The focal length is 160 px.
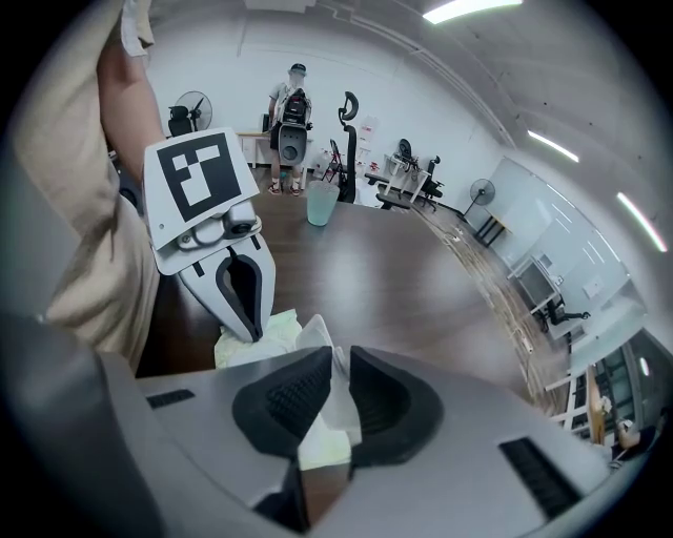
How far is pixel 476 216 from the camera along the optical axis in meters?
3.604

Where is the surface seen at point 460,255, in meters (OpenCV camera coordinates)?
(1.987, -0.233, 2.279)

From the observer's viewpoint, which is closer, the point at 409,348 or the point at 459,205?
the point at 409,348

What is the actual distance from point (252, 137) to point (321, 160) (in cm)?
128.2

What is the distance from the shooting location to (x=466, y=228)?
346.9 centimetres

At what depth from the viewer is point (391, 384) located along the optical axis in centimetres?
6.4

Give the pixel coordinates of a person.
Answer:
(279, 106)

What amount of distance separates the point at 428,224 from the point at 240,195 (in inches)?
127.90

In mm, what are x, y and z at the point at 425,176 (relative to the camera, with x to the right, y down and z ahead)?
(1815, -2019, 2883)

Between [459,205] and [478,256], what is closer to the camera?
[478,256]

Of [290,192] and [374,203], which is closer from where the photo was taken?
[374,203]

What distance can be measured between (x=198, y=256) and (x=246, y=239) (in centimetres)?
5.2

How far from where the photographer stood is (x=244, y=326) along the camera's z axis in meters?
0.143

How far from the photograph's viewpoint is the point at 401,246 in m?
0.452

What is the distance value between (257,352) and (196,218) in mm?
136

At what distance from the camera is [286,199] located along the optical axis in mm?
471

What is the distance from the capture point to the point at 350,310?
27.0cm

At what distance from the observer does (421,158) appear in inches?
113.60
